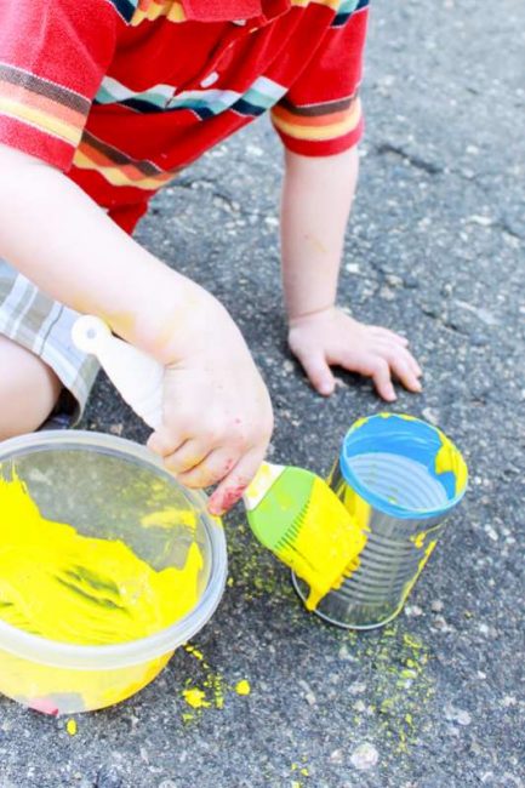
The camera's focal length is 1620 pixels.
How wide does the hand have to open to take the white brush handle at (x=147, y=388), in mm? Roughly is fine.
26 millimetres
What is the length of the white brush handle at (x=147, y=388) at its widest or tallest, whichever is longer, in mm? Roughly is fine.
132 millimetres
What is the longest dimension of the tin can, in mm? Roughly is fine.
128 millimetres
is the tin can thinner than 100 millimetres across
Yes
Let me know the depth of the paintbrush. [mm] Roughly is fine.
926 millimetres
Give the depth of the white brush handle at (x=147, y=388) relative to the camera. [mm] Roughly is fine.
847 millimetres
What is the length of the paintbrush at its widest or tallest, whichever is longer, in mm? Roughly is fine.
208 millimetres
